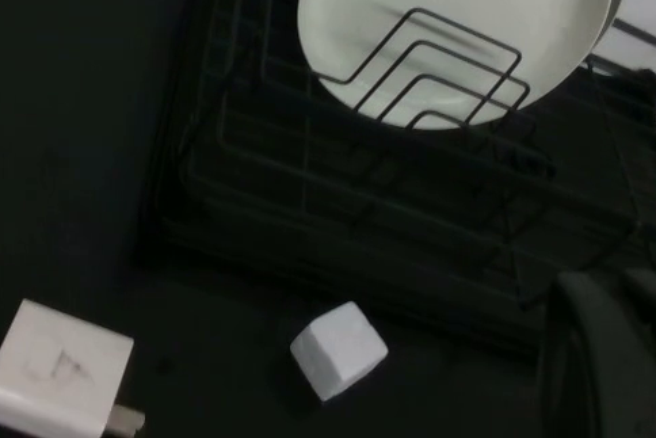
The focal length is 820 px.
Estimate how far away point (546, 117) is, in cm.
69.4
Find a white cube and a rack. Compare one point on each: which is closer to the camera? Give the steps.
White cube: at (338, 350), depth ≈ 43.3 cm
Rack: at (449, 229), depth ≈ 55.3 cm
Comparison: 43.3 < 55.3
Closer: white cube
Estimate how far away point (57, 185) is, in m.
0.462
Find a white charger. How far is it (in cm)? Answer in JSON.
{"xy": [50, 385], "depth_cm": 35.3}
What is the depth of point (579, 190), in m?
0.644
